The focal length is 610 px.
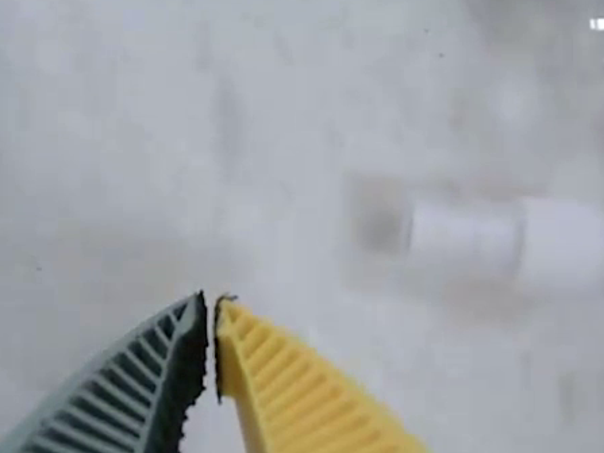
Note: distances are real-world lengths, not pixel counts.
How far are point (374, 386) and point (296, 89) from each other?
0.072 meters

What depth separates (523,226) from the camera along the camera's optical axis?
14.2cm

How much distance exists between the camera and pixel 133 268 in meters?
0.146

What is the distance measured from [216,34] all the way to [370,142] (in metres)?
0.045

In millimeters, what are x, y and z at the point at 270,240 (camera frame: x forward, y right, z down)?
(145, -7, 3)

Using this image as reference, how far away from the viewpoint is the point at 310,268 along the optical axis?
14.4 cm

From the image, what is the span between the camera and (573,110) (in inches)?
5.61

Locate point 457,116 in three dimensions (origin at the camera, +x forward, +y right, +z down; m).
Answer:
(0.144, 0.036, -0.025)

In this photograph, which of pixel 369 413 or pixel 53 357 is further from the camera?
pixel 53 357

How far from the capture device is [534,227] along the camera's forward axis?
0.465 ft

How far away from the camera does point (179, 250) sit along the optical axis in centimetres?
14.5

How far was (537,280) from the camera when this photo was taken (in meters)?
0.141

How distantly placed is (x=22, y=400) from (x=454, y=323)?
10.5cm

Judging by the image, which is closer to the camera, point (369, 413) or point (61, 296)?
point (369, 413)

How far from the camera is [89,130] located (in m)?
0.146

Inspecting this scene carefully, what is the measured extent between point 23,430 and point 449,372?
0.093 metres

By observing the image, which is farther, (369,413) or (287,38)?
(287,38)

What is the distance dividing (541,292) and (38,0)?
13.8cm

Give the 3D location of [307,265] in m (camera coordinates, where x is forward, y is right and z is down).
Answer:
(0.144, 0.001, 0.009)

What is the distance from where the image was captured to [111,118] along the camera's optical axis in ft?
0.480
